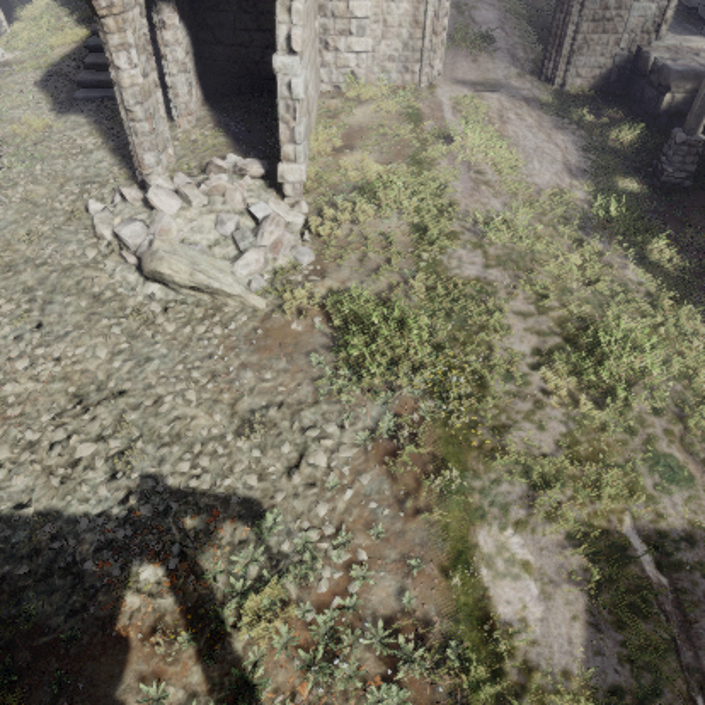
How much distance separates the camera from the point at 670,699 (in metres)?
6.01

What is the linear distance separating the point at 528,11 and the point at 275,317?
1716cm

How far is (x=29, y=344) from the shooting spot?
9.21 metres

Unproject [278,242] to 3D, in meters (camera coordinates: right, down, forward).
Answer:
(-1.39, -2.13, 10.28)

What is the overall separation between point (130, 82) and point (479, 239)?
7507 millimetres

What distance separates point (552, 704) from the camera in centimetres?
597

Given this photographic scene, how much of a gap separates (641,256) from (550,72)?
7595 mm

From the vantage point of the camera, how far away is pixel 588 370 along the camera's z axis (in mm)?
8411

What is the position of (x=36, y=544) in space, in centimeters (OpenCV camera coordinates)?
(-385, 230, 706)

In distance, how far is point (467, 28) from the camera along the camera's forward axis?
52.4 feet

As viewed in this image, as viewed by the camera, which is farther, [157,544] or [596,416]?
[596,416]

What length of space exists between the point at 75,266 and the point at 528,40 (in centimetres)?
1568

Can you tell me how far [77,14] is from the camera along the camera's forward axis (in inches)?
803

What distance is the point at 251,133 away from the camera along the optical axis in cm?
1340

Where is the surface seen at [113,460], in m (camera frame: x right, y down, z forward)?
(-3.30, 1.46, 7.84)

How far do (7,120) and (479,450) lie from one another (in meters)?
15.5

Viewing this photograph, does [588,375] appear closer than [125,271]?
Yes

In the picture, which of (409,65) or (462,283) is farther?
(409,65)

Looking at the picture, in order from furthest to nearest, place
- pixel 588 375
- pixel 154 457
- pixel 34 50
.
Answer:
pixel 34 50, pixel 588 375, pixel 154 457

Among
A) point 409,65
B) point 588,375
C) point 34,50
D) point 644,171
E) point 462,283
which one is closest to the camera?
point 588,375

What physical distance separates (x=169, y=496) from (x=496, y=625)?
14.3 ft

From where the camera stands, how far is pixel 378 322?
9.34 m

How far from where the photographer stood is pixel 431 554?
703 centimetres
